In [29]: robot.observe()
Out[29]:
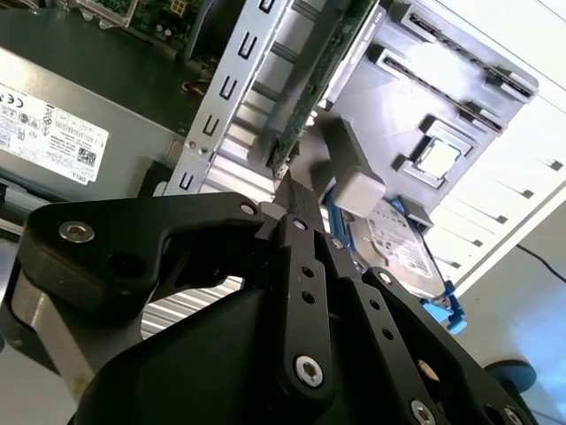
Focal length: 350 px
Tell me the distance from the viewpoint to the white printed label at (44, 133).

8.0 in.

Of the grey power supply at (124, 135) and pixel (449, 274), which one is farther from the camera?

Pixel (449, 274).

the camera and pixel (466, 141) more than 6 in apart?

Yes.

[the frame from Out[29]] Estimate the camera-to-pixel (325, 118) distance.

13.7 in.

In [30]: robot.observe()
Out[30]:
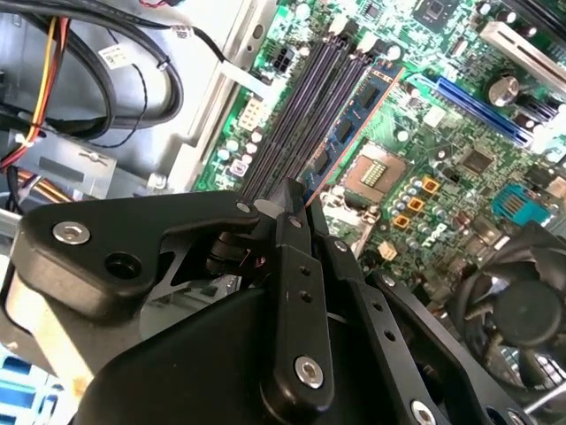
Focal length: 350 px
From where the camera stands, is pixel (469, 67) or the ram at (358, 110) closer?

The ram at (358, 110).

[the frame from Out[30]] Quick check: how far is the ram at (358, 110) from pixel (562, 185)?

8.4 in.

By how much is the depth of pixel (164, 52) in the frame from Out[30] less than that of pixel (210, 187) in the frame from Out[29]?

6.4 in.

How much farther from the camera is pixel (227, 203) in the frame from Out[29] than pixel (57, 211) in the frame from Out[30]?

1.7 in.

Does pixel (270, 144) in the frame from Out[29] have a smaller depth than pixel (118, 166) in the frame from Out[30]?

No.

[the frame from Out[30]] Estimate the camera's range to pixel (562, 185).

10.1 in.

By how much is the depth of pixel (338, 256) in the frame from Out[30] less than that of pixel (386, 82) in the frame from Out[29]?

8.3 in.

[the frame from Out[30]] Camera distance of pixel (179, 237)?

3.4 in.

